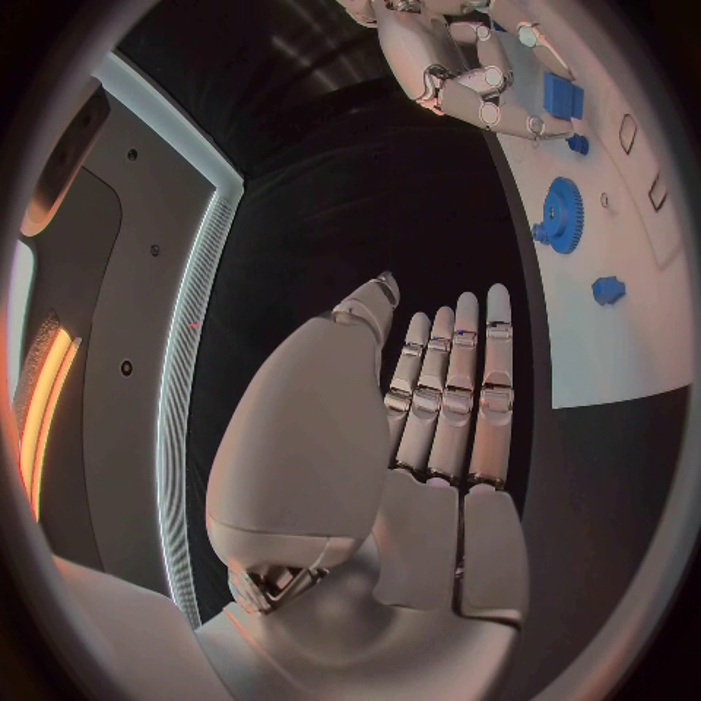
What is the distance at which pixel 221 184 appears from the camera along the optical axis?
48.86 inches

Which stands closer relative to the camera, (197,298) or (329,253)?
(329,253)

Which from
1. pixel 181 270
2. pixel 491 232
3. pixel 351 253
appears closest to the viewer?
pixel 491 232

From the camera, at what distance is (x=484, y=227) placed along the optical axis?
0.54m

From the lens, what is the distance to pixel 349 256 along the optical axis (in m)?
0.75

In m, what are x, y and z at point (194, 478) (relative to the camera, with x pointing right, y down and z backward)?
(-1.043, 0.672, -0.929)

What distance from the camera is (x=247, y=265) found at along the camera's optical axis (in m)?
1.04

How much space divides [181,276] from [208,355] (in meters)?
0.52

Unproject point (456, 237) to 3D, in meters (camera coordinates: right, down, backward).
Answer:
(0.350, -0.311, -0.582)

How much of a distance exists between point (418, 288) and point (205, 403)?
49.20 inches

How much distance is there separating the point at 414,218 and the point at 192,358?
1.45 metres

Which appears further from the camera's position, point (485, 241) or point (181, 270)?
point (181, 270)

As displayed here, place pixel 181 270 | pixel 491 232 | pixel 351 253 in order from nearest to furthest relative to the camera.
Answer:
pixel 491 232 < pixel 351 253 < pixel 181 270

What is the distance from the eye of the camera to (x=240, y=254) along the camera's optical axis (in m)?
1.11

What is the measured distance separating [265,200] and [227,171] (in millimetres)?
719

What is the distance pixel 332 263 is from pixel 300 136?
42.96 inches

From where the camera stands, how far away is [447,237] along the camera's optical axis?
596mm

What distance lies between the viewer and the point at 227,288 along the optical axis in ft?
3.59

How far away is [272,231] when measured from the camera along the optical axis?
1000mm

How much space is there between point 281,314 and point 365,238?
1.472ft

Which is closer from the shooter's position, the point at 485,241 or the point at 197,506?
the point at 485,241

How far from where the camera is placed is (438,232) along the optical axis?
2.014 feet

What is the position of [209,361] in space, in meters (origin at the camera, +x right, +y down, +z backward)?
(-0.903, 0.056, -1.032)
